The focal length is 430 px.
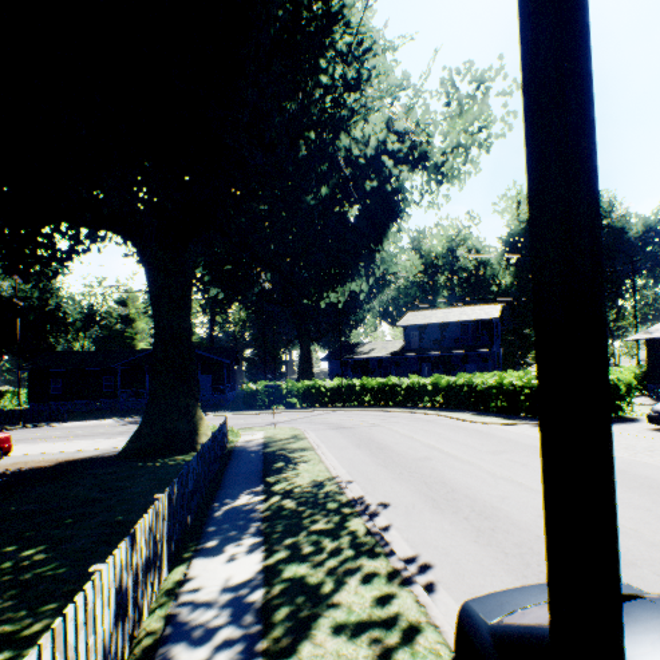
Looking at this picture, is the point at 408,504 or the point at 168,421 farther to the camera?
the point at 168,421

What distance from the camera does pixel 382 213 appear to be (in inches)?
930

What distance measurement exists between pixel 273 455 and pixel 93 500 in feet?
19.2

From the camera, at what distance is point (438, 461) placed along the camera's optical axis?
13476 mm

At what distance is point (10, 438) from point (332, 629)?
59.8ft

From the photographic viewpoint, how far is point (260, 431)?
22.2m

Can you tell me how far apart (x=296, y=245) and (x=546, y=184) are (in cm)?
1949

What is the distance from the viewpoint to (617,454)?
42.1 feet

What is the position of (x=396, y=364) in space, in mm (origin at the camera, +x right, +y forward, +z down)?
(8036, 50199, 4263)

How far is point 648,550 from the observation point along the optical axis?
20.6 ft

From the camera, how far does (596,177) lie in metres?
1.31

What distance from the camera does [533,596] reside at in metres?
3.25

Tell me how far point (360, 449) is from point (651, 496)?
31.7ft

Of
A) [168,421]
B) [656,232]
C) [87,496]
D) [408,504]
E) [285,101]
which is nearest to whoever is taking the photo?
[408,504]

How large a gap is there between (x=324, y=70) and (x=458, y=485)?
12.7m

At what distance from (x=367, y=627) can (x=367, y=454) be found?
10644 millimetres

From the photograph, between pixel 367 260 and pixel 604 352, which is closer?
pixel 604 352

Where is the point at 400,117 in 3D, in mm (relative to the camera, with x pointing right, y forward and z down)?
(2313, 14093, -6744)

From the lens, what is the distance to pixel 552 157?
4.31 feet

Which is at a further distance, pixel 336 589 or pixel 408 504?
pixel 408 504

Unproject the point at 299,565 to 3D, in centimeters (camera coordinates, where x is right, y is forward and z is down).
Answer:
(-47, 644, 367)

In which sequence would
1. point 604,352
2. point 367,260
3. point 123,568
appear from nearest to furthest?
1. point 604,352
2. point 123,568
3. point 367,260

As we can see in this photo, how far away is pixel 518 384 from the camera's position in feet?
77.5
